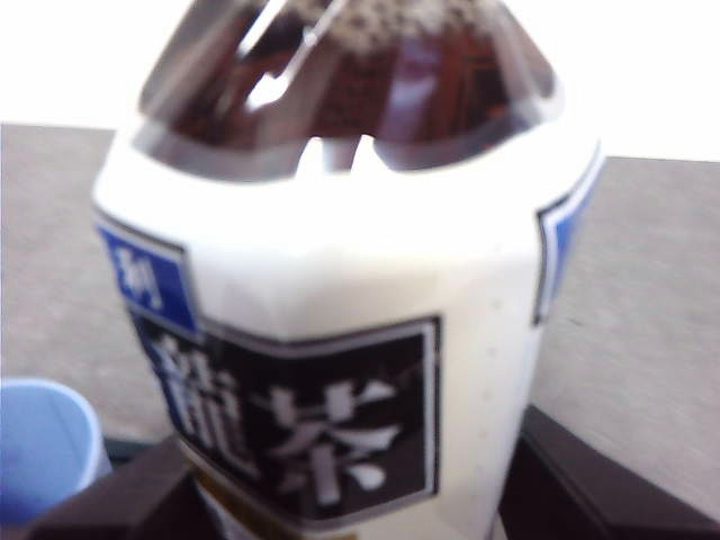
farther from camera (the spot at pixel 689,216 vs the spot at pixel 416,107): spot at pixel 689,216
depth of the spot at pixel 330,479 (inches): 2.6
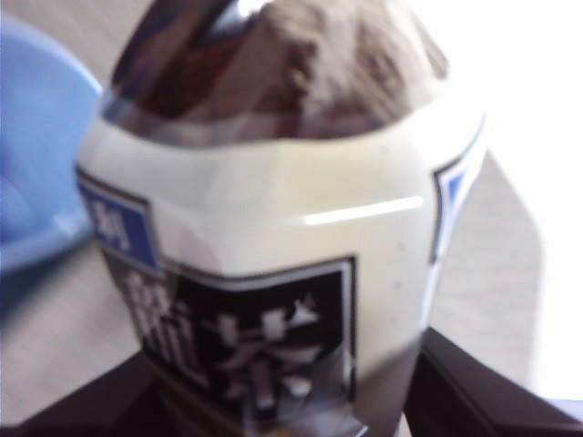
farther from camera (the spot at pixel 115,45 vs the spot at pixel 39,373): spot at pixel 115,45
depth of the spot at pixel 362,70 (inches): 2.8
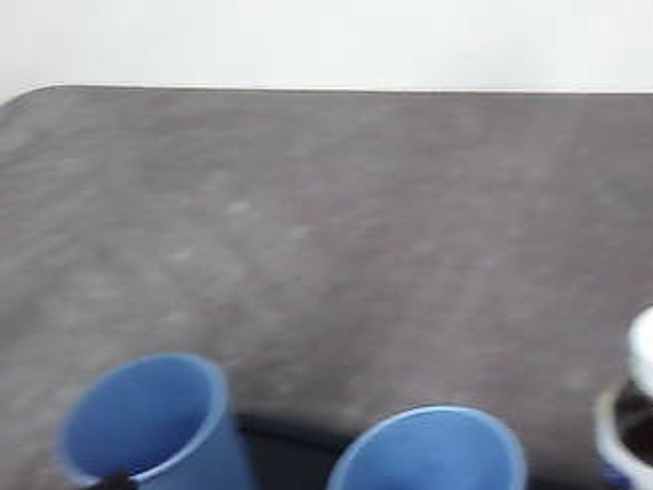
farther from camera (the spot at pixel 118,86 vs the spot at pixel 364,54): spot at pixel 118,86
depth of the spot at pixel 425,360 (inches): 22.5
